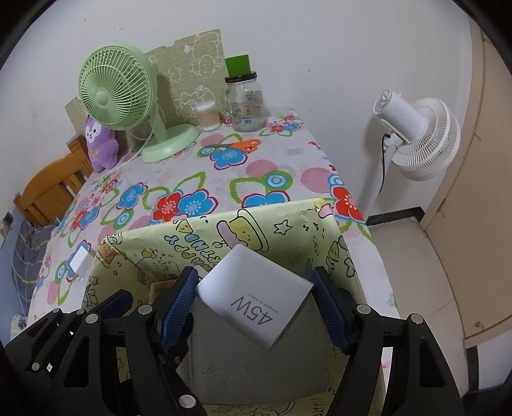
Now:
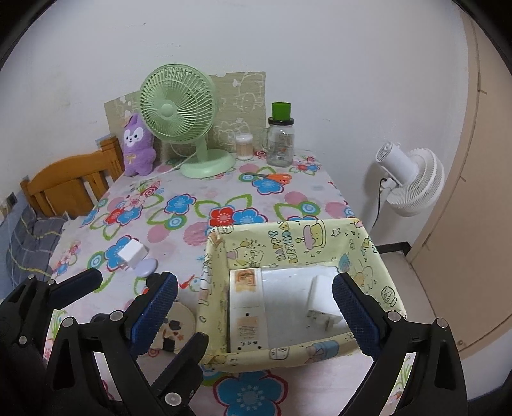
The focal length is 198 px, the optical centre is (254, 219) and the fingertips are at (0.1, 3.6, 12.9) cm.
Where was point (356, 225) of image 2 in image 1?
[320, 213]
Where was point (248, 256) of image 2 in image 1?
[161, 268]
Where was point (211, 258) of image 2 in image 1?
[96, 280]
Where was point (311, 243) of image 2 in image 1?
[242, 247]
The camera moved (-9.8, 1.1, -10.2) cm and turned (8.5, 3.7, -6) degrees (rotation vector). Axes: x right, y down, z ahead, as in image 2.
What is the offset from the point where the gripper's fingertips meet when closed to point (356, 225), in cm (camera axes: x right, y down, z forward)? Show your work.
Match in image 1: (320, 213)
Lens distortion: too large to triangulate
Depth by eye ≈ 23.4 cm
Right of the camera ≈ 13.4 cm
Down from the camera ≈ 0.8 cm
From the fingertips = (right, down, depth) - fingertips = (13.4, 0.8, 23.4) - (0.1, 3.6, 12.9) = (13.3, -2.8, 10.5) cm
Between the fingers? no
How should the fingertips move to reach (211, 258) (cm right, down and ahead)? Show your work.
Match in image 1: (96, 280)
Lens distortion: too large to triangulate
Depth by eye ≈ 20.5 cm
Right of the camera ≈ -4.6 cm
Down from the camera ≈ 4.1 cm
From the fingertips = (right, down, depth) - fingertips = (-4.6, 4.1, 20.5) - (0.1, 3.6, 12.9) = (-4.7, 0.5, 7.6) cm
Between the fingers? no
